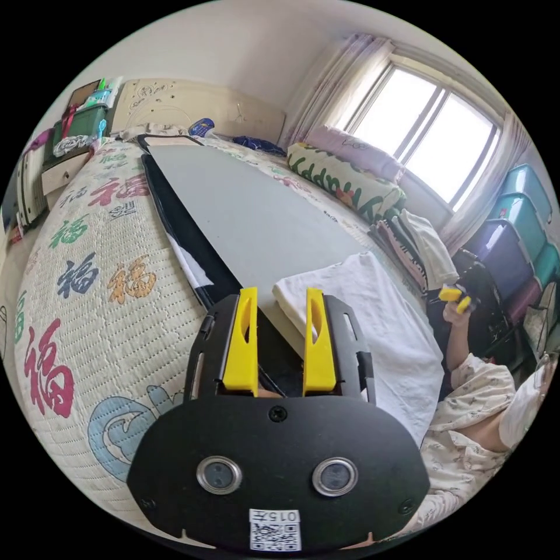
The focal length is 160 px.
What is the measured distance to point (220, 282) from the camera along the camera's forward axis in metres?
0.274

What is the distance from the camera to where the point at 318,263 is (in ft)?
1.387

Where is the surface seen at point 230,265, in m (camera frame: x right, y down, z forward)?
(-0.100, -0.039, 0.304)

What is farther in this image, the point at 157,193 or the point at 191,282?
the point at 157,193

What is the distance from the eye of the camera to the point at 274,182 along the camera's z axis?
2.768ft

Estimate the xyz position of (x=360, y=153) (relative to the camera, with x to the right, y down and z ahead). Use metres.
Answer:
(0.782, -1.315, 1.205)

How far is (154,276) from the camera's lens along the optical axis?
0.762 feet

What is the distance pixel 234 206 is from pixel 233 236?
6.71 inches

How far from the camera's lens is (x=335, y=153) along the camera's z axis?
1364 mm

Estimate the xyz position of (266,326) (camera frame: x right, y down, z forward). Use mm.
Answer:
(-25, 66, 257)

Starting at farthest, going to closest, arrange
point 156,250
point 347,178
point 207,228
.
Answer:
point 347,178 > point 207,228 > point 156,250

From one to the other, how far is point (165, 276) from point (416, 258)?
3.784 feet

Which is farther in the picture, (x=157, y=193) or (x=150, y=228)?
(x=157, y=193)

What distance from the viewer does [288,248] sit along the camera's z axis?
16.38 inches

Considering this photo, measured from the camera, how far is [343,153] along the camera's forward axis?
4.293 ft

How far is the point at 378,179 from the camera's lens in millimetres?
1164

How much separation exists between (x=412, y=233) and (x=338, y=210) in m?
0.528

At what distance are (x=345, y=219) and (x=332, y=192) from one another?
26.81 inches

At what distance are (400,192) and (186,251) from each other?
165.1 centimetres

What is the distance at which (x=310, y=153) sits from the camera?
56.06 inches

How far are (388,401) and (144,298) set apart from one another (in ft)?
1.530

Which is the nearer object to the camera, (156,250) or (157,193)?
(156,250)

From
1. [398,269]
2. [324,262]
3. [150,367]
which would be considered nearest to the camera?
[150,367]
